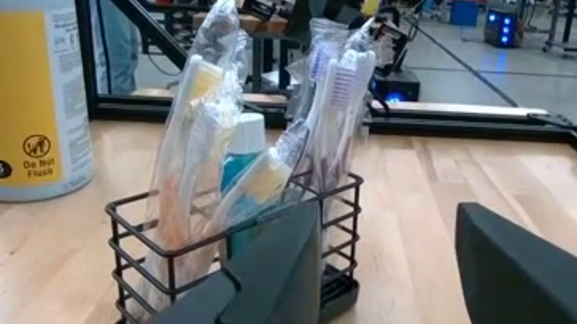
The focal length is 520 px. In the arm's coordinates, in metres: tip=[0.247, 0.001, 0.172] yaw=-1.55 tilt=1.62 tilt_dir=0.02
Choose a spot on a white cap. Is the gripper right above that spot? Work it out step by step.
White cap: at (250, 134)
Going straight down, the gripper lands: below the image
Gap right in the image: about -0.061 m
Gap up in the image: about 0.176 m
Image right, in the arm's axes = (cos(yaw), sin(yaw)) = (cos(-1.55), sin(-1.55)) = (0.021, -1.000)
Image up, in the arm's axes = (-sin(yaw), cos(yaw)) = (1.000, 0.021)
Move = gap right * image right + gap up * image up = -0.061 * (0.021, -1.000) + 0.176 * (1.000, 0.021) = (0.175, 0.065) m
Goal = tip + move = (0.247, 0.001) + (0.175, 0.065) = (0.422, 0.066) m
Length of the move = sqrt(0.175^2 + 0.065^2) = 0.187 m
Lined up (within 0.02 m)? 0.187 >= 0.02, so no
